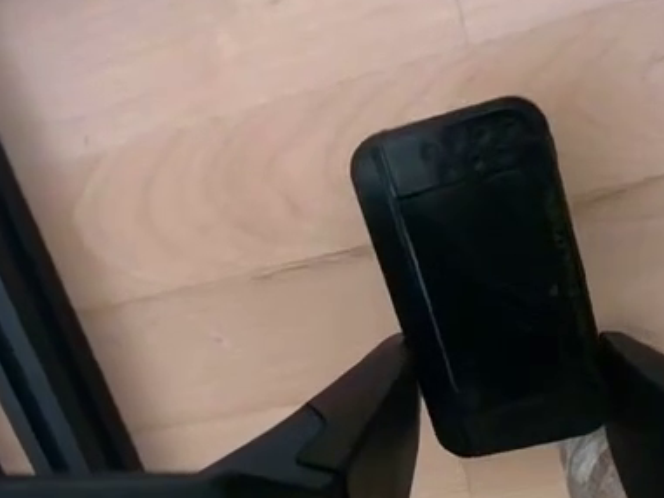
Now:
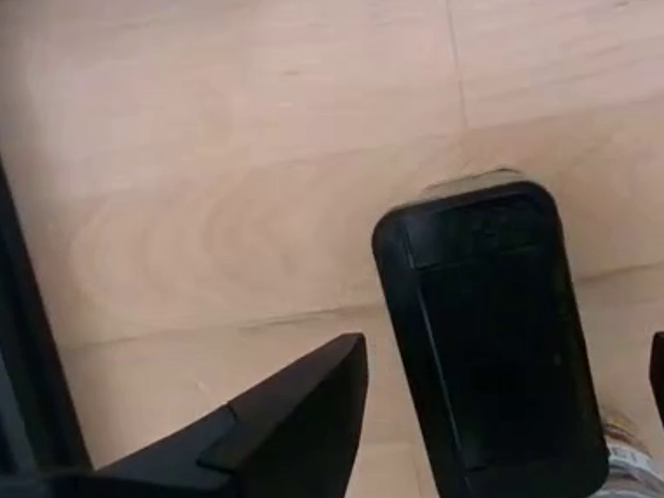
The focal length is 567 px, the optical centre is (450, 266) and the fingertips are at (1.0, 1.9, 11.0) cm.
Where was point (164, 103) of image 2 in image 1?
[146, 49]
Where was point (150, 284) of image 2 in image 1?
[158, 240]
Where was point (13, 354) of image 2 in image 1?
[30, 319]
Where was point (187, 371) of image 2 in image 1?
[207, 327]
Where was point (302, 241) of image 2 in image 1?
[305, 181]
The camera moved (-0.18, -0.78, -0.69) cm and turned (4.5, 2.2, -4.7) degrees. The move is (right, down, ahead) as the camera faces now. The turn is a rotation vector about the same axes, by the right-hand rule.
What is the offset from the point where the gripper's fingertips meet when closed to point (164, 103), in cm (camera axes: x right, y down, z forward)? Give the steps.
Match in image 1: (146, 49)
Lens distortion: small
Corrected for the turn = (146, 49) rotated by (-4.5, -2.2, 4.7) degrees = (144, 70)
Shift in y = 70 − 103 = -33 px
Pixels from centre = 70 − 266 = -196 px
Depth = (focal length × move down − pixels from centre × move ahead) / shift = (567 × (-0.78) − (-196) × (-0.69)) / (-33) = (-442.26 − 135.24) / (-33) = -577.5 / (-33) = 17.5 cm
Right of the camera = (x − centre x) × depth / focal length = (164 − 450) × 17.5 / 567 = -8.8 cm
Down from the camera = (y − centre y) × depth / focal length = (103 − 266) × 17.5 / 567 = -5.0 cm
From the fingertips = (right, down, depth) − fingertips = (-8.8, -5.0, 17.5) − (1.0, 1.9, 11.0) = (-9.8, -6.9, 6.5) cm
Between the fingers? no
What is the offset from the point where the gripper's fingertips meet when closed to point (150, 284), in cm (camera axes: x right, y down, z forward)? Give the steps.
Match in image 1: (158, 240)
Lens distortion: small
Corrected for the turn = (158, 240) rotated by (-4.5, -2.2, 4.7) degrees = (132, 259)
Shift in y = 259 − 284 = -25 px
Pixels from centre = 259 − 266 = -7 px
Depth = (focal length × move down − pixels from centre × move ahead) / shift = (567 × (-0.78) − (-7) × (-0.69)) / (-25) = (-442.26 − 4.83) / (-25) = -447.09 / (-25) = 17.9 cm
Right of the camera = (x − centre x) × depth / focal length = (150 − 450) × 17.9 / 567 = -9.5 cm
Down from the camera = (y − centre y) × depth / focal length = (284 − 266) × 17.9 / 567 = 0.6 cm
From the fingertips = (right, down, depth) − fingertips = (-9.5, 0.6, 17.9) − (1.0, 1.9, 11.0) = (-10.5, -1.3, 6.9) cm
Between the fingers? no
